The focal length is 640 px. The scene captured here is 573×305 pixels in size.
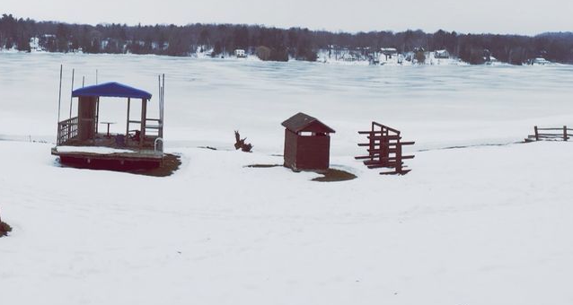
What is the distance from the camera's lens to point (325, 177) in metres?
22.1

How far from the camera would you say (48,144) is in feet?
100

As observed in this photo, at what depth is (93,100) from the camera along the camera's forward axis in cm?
2671

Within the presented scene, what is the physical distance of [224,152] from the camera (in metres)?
28.0

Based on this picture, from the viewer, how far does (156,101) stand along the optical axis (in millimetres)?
57440

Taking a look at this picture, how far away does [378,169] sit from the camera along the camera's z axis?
24294 millimetres

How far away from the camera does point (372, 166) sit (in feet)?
80.1

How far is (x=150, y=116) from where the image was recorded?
4890 cm

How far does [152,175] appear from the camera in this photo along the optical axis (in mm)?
21756
